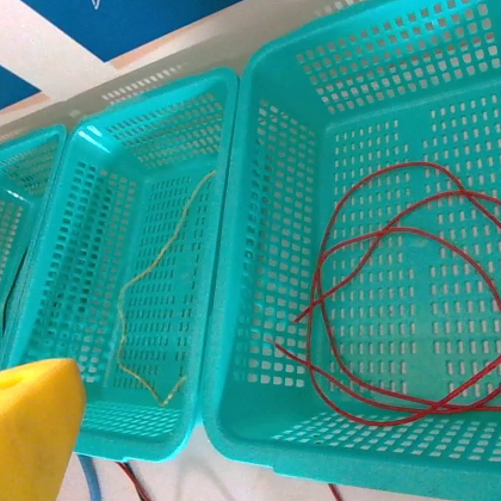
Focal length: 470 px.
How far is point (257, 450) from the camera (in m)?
0.297
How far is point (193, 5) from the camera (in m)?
0.455
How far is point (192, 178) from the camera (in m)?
0.579
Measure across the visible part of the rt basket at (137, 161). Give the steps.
Actual size ≈ 35.2 cm
Edges: (92, 455), (139, 97)
Size in pixels = √((139 − 92)² + (455 − 97)²) = 361 px
